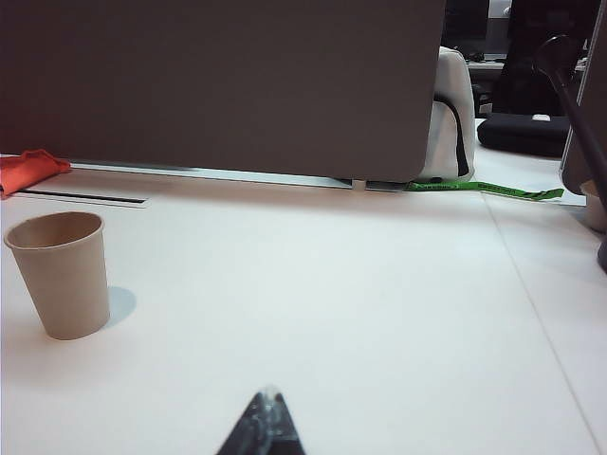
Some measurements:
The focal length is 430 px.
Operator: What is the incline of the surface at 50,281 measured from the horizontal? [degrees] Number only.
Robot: 81
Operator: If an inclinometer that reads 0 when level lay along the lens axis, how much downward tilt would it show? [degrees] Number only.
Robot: 24
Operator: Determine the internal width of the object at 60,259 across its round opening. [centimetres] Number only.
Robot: 7
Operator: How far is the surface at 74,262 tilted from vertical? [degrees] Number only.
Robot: 9
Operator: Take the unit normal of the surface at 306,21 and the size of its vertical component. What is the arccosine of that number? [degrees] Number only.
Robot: 86
